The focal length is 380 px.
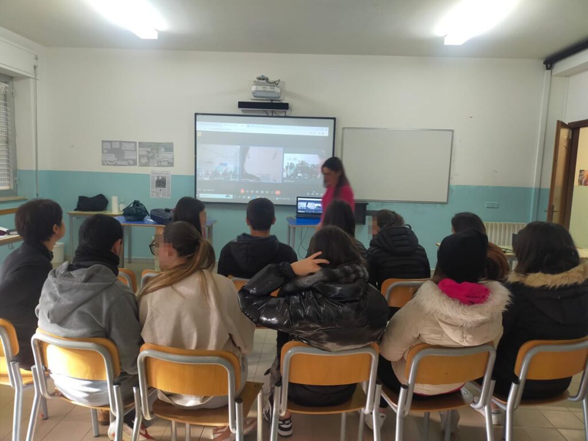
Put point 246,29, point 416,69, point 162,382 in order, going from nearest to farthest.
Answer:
point 162,382 → point 246,29 → point 416,69

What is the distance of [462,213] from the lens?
2461 millimetres

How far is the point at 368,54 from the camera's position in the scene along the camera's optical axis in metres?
4.86

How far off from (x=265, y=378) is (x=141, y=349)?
134 cm

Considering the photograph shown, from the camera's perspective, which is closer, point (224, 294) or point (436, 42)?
point (224, 294)

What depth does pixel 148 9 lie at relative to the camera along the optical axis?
12.1 ft

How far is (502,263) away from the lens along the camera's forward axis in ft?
6.53

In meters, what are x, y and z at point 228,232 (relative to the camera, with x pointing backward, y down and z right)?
(-5.24, 0.17, -0.91)

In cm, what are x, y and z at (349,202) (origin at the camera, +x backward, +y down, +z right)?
(-317, -15, 47)

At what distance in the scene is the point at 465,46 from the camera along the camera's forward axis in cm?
452

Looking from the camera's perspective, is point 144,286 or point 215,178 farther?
point 215,178

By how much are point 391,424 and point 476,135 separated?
4.18m

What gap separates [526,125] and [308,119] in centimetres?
287

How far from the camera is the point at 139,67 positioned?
4.98 m

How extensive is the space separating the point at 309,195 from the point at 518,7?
2977 mm

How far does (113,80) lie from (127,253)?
7.62 feet

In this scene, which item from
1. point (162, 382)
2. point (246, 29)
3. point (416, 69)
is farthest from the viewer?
point (416, 69)

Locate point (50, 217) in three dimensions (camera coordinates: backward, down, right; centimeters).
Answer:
(-177, -1, -114)

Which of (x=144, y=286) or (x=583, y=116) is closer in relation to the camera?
(x=144, y=286)

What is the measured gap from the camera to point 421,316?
1.40 m

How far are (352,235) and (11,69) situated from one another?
4649 millimetres

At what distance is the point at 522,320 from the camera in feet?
5.19

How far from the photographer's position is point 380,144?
503 cm
